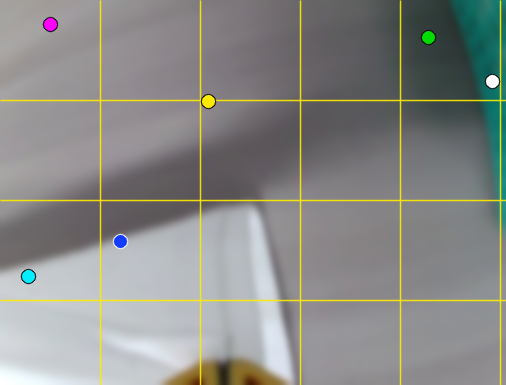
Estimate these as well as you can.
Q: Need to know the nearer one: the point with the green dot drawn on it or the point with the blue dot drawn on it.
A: point with the green dot drawn on it
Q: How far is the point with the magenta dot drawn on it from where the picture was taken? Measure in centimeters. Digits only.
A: 18.9
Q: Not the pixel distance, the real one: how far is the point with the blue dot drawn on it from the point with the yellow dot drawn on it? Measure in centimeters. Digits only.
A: 9.0
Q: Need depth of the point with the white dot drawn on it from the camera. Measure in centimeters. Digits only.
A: 11.9
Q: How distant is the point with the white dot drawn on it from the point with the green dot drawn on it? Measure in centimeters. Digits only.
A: 4.8
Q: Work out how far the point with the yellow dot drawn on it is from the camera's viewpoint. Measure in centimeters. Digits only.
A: 17.7
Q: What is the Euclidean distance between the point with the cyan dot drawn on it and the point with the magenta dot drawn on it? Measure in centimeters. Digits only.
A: 16.8
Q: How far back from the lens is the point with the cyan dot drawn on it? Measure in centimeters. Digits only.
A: 20.9
